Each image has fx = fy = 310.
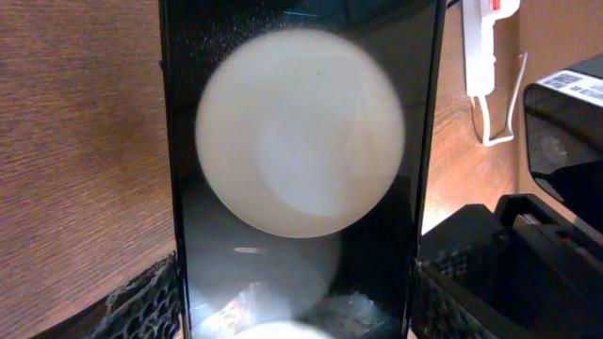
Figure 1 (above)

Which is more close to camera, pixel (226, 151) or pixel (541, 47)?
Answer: Pixel (226, 151).
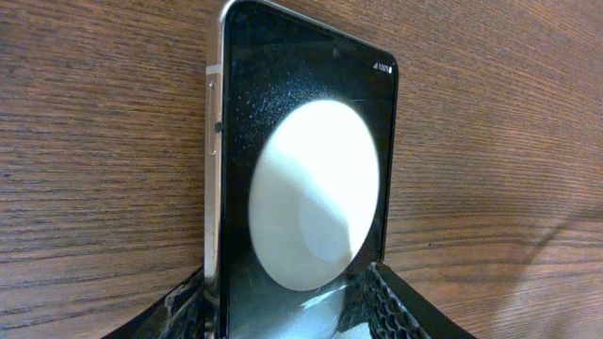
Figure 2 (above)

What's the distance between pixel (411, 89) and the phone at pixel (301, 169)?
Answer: 66 mm.
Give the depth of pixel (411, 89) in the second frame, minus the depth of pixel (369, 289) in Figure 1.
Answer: 29 mm.
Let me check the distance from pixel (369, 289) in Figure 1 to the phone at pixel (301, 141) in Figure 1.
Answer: 51 mm.
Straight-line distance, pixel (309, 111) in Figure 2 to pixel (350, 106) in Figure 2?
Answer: 15 mm.
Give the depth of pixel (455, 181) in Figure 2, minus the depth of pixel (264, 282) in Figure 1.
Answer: 50 mm.
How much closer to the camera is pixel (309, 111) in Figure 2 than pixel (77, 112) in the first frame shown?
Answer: 37 mm.
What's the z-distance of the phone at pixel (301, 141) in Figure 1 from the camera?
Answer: 83 mm.
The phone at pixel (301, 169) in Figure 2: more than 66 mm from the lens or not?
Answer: Yes.
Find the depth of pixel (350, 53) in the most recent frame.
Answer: 92 mm.
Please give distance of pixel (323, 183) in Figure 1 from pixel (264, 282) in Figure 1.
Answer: 35 mm.
